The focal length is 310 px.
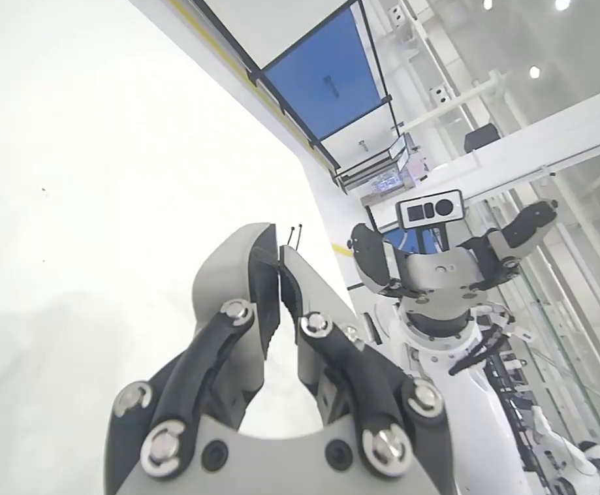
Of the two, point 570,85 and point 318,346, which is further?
point 570,85

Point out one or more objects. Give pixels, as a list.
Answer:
- zip tie (292,228)

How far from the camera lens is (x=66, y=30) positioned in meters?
0.238

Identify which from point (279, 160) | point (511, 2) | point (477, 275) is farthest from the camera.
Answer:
point (511, 2)

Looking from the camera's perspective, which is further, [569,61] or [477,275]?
[569,61]

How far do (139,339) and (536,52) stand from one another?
485.0cm

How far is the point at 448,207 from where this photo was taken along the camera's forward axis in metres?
0.331

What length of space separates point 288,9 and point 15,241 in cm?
236.0

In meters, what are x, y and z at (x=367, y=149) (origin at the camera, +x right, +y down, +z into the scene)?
(0.878, -1.280, 3.941)

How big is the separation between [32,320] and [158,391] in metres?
0.135

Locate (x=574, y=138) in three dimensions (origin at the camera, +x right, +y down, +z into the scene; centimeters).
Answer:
(238.7, -95.3, 271.3)

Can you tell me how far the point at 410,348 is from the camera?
0.355 m

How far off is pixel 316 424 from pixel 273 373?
0.103 m

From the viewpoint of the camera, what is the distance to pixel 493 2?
3686 millimetres

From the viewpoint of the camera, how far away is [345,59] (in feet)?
8.053

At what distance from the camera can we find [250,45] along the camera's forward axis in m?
2.088

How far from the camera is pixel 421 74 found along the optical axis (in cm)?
440.3

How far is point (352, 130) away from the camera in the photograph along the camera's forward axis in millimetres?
3474
